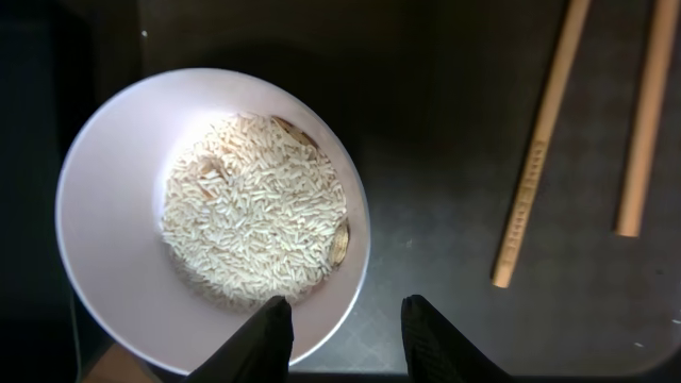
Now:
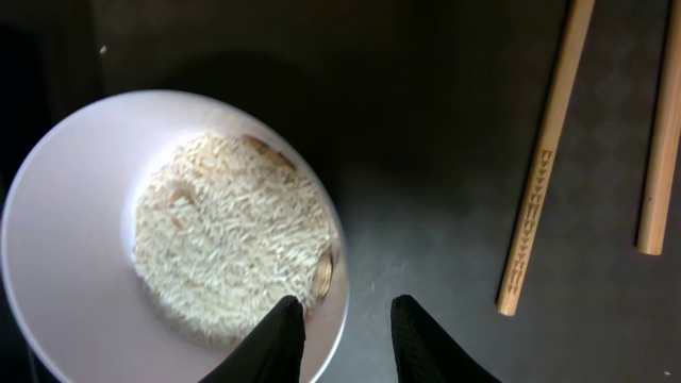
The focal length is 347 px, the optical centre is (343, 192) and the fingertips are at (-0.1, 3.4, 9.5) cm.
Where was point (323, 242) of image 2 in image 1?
[340, 214]
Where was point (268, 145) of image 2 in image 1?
[294, 125]
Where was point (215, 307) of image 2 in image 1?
[238, 272]
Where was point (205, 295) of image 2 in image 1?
[230, 260]
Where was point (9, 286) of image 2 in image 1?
[62, 246]
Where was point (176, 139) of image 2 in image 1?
[208, 117]
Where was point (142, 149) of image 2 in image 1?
[177, 125]
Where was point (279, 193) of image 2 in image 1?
[302, 169]
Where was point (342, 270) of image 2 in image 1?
[357, 240]
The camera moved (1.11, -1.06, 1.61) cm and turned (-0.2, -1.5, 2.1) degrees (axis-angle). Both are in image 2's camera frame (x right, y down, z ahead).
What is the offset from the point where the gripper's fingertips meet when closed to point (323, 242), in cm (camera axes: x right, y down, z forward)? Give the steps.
In image 1: (340, 214)
Lens distortion: small
Corrected for the turn = (340, 214) rotated by (0.2, 1.5, -2.1) degrees = (350, 213)
Shift in y = 213 − 242 = -29 px
Pixels from centre = 213 − 192 = 21 px
Depth = (focal length × move down − pixels from centre × move ahead) / shift = (347 × (-1.06) − 21 × 1.61) / (-29) = (-367.82 − 33.81) / (-29) = -401.63 / (-29) = 13.8 cm
Right of the camera = (x − centre x) × depth / focal length = (323 − 343) × 13.8 / 347 = -0.8 cm
Down from the camera = (y − centre y) × depth / focal length = (242 − 192) × 13.8 / 347 = 2.0 cm
From the fingertips = (right, down, depth) − fingertips = (-0.8, 2.0, 13.8) − (-0.1, 3.4, 9.5) = (-0.7, -1.4, 4.3) cm
Between the fingers? no
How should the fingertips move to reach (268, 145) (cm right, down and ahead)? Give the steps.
In image 1: (294, 125)
Lens distortion: small
Corrected for the turn = (294, 125) rotated by (0.2, 1.5, -2.1) degrees = (301, 126)
Shift in x = 301 − 268 = 33 px
Pixels from centre = 301 − 343 = -42 px
Depth = (focal length × move right − pixels from centre × move ahead) / shift = (347 × 1.11 − (-42) × 1.61) / 33 = (385.17 − (-67.62)) / 33 = 452.79 / 33 = 13.7 cm
Right of the camera = (x − centre x) × depth / focal length = (268 − 343) × 13.7 / 347 = -3.0 cm
Down from the camera = (y − centre y) × depth / focal length = (145 − 192) × 13.7 / 347 = -1.9 cm
From the fingertips = (right, down, depth) − fingertips = (-3.0, -1.9, 13.7) − (-0.1, 3.4, 9.5) = (-2.9, -5.3, 4.2) cm
Between the fingers? no
